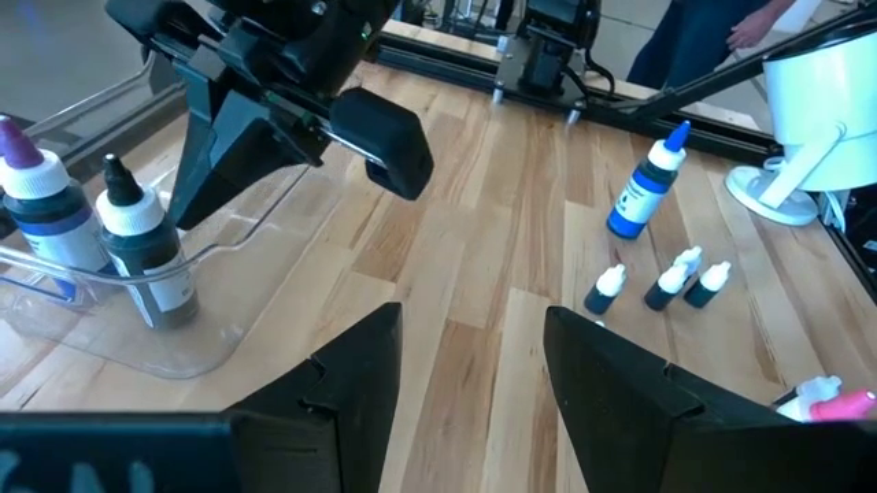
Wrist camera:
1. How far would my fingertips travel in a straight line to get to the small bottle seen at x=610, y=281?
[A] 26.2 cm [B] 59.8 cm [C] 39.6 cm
[A]
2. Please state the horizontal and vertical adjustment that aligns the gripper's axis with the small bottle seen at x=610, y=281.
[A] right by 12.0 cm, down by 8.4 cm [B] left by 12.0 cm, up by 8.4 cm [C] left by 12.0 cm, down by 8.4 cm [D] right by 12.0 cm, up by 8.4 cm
[A]
